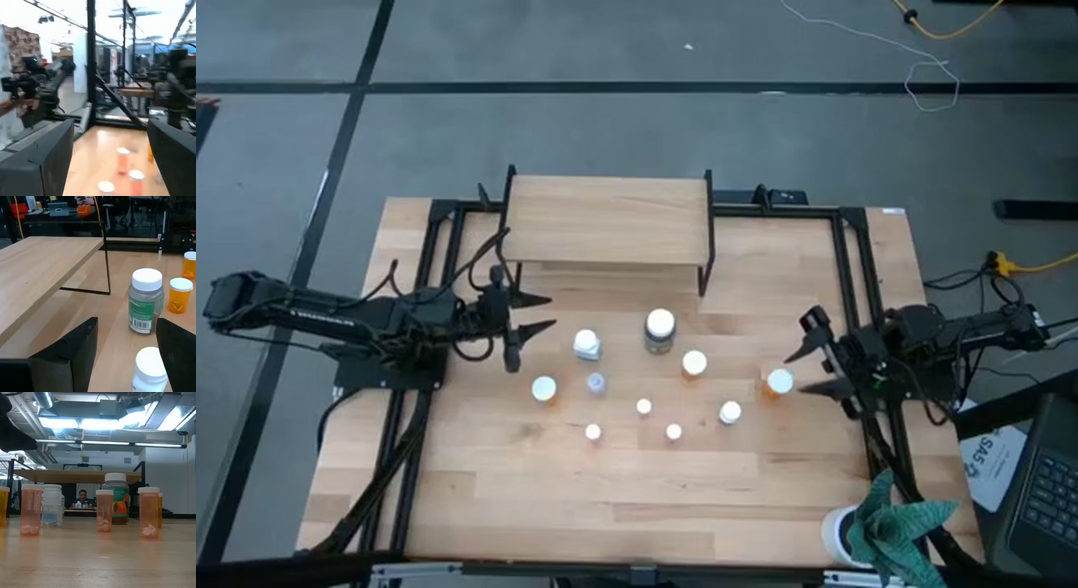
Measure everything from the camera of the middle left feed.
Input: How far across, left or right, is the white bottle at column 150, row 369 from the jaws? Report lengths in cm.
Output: Right 3.2 cm.
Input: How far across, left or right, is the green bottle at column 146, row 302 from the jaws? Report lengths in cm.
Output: Right 4.8 cm.
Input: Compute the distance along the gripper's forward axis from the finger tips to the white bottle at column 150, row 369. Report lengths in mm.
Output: About 59 mm.
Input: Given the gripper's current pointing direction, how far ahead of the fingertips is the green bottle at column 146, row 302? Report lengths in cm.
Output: About 18.5 cm.
